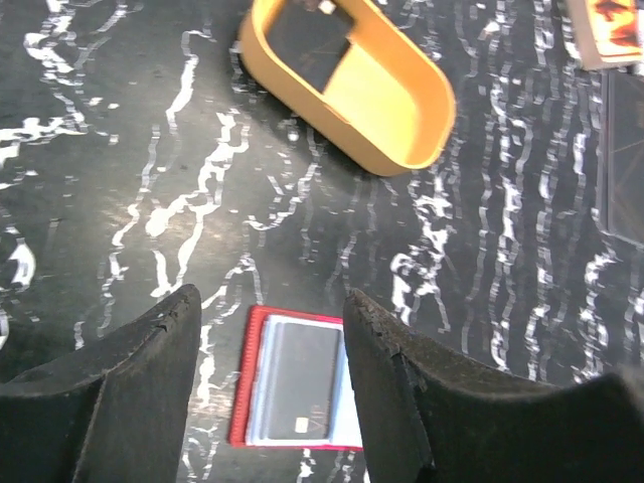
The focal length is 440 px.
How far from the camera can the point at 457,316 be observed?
17.12 inches

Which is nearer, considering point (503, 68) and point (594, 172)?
point (503, 68)

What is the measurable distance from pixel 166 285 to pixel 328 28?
23.9 centimetres

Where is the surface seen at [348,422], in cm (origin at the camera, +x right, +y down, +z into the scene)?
(2.1, 14.6, 35.3)

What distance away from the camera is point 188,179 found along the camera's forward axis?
31.1 cm

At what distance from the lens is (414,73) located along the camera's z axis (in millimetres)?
395

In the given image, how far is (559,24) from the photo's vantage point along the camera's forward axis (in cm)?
55.7

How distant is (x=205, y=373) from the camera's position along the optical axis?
1.006ft

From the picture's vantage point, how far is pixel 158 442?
0.09 meters

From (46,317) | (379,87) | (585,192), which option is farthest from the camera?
(585,192)

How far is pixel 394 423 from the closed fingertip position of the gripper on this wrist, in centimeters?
7.5

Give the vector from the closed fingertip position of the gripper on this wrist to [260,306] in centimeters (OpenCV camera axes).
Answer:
(-3.0, 3.0, 18.1)

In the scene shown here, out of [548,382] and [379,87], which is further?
[548,382]

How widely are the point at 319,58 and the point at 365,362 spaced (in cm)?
29.5

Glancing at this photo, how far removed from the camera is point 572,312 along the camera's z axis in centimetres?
52.6

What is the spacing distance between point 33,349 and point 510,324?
435mm

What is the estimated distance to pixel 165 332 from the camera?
97mm

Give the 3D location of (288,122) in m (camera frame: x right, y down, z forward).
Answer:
(-0.028, -0.098, 0.357)

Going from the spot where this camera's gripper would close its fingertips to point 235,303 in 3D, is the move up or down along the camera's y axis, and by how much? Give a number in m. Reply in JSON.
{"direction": "down", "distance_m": 0.027}

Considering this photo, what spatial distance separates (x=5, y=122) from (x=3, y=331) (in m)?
0.13

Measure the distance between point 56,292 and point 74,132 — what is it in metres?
0.11

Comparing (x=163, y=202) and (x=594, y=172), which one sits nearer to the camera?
(x=163, y=202)

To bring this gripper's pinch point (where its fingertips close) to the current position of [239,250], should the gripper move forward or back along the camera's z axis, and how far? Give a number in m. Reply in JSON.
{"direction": "forward", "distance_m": 0.179}

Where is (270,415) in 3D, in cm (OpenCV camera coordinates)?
(-3.8, 12.7, 31.5)

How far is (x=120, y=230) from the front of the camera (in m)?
0.28

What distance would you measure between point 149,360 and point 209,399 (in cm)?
24.6

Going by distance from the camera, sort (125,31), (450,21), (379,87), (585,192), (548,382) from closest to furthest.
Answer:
1. (125,31)
2. (379,87)
3. (450,21)
4. (548,382)
5. (585,192)
